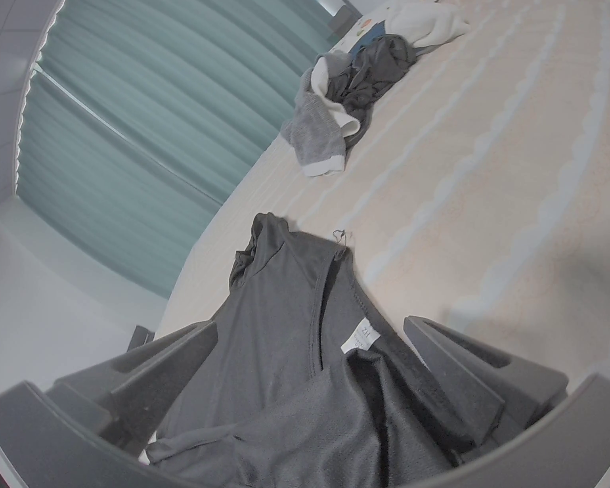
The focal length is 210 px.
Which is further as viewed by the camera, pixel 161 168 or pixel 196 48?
pixel 161 168

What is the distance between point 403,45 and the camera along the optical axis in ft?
0.81

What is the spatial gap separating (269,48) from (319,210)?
1.53 meters

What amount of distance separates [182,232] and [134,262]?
763 mm

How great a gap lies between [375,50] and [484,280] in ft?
1.30

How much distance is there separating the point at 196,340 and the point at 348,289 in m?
0.13

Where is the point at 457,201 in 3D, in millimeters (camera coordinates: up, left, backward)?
(29, -115, -131)

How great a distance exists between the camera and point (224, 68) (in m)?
1.07

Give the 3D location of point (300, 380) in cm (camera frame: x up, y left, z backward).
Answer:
(-11.6, 0.4, -16.0)

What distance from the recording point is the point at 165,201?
1552 mm

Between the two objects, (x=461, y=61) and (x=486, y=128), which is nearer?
(x=486, y=128)

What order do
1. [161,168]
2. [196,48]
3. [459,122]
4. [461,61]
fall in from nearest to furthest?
[459,122] < [461,61] < [196,48] < [161,168]

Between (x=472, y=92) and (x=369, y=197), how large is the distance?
172mm

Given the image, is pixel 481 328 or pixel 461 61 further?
pixel 461 61

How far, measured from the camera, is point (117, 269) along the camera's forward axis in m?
1.84

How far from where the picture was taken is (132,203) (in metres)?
1.48

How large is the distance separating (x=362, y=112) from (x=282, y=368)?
0.39 metres

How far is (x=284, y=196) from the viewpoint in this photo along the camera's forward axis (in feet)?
1.40

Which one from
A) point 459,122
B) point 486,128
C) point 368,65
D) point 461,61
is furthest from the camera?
point 368,65

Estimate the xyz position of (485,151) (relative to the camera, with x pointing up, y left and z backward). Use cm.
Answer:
(7.0, -14.7, -12.2)

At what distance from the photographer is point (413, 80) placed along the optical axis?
9.94 inches

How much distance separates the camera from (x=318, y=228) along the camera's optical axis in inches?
10.34

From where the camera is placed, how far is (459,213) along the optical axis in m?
0.13
